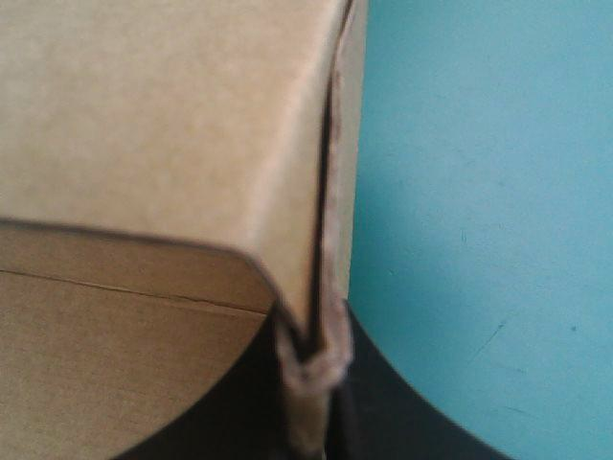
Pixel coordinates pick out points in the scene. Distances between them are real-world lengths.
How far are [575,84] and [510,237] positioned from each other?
97mm

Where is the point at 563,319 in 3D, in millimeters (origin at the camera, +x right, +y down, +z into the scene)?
(142, 62, 264)

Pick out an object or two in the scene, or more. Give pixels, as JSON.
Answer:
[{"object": "doubled board", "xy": [145, 115]}]

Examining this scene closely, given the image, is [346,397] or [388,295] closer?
[346,397]

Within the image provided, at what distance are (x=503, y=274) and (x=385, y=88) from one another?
13.3 cm

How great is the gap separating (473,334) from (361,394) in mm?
218

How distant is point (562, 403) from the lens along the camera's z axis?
25.9 centimetres

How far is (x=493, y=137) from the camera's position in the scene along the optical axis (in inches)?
11.17

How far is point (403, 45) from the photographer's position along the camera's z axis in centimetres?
30.2

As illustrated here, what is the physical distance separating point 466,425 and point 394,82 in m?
0.207

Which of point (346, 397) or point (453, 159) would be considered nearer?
point (346, 397)

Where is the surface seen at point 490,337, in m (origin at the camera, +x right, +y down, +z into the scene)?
(0.105, 0.074, 0.271)

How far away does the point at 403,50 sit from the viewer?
0.991 ft

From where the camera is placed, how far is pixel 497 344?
0.269 metres

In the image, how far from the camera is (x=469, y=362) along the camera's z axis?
27.1cm

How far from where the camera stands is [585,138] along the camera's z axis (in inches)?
10.76

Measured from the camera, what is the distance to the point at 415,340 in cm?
27.9
